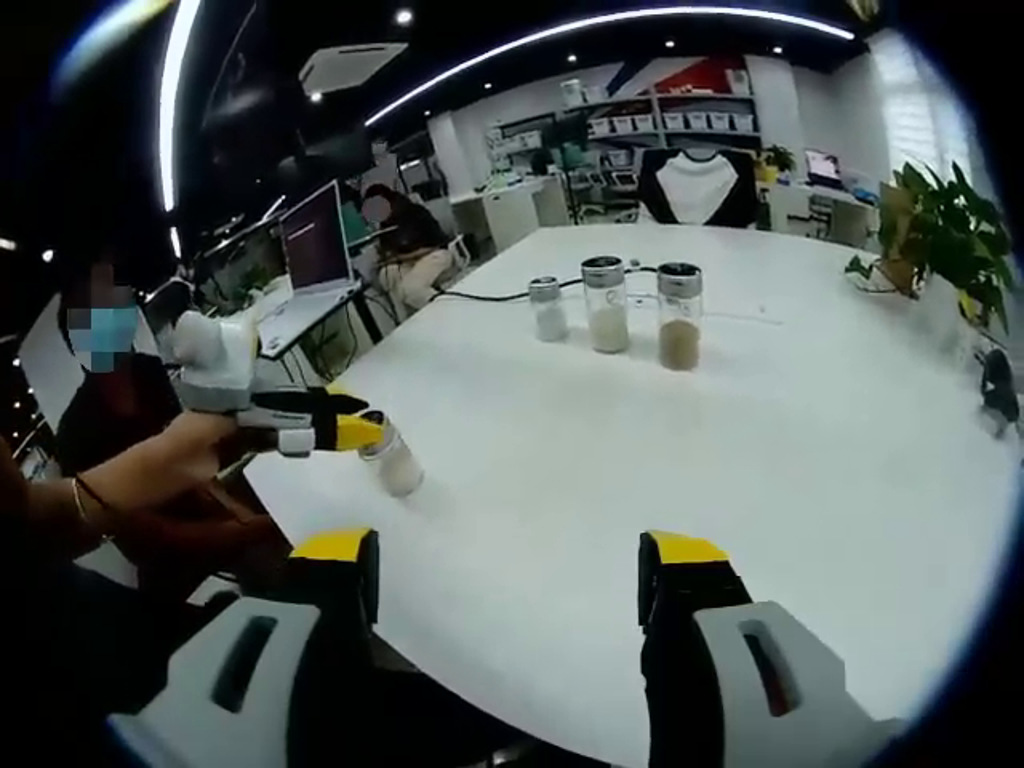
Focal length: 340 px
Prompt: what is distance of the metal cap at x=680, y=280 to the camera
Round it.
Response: 32 centimetres

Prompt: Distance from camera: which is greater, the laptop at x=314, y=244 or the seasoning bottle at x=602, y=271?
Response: the laptop

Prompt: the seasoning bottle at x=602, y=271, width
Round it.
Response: 5 centimetres

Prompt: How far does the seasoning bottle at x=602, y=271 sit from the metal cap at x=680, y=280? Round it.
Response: 10 centimetres

